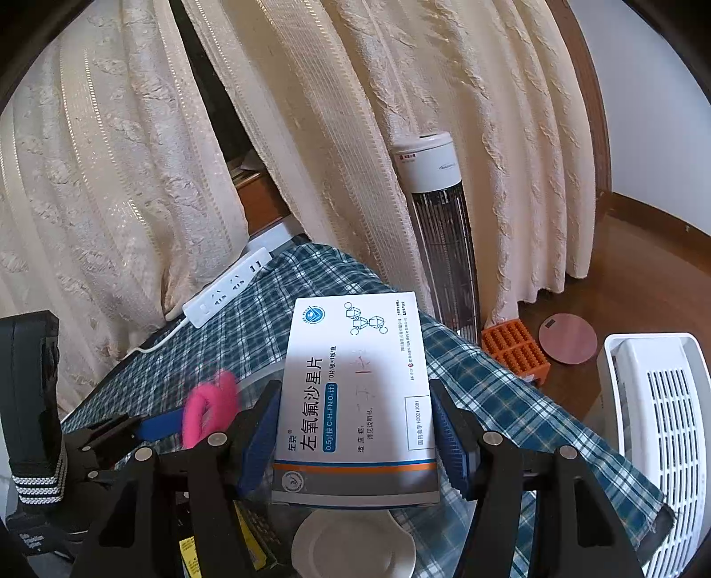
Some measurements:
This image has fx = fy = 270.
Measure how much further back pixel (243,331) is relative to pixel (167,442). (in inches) Approx. 4.6 in
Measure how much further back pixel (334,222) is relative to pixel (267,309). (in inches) Approx. 6.7 in
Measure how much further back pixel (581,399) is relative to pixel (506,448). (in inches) Approx. 24.8 in
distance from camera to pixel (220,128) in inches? Approx. 16.4 in
